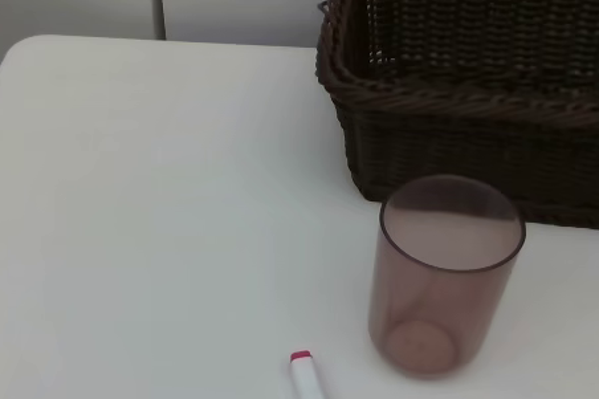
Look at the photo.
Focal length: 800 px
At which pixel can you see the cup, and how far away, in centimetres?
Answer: column 444, row 273, 34 cm
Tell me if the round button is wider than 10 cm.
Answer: not in this picture
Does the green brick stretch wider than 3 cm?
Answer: green brick not found
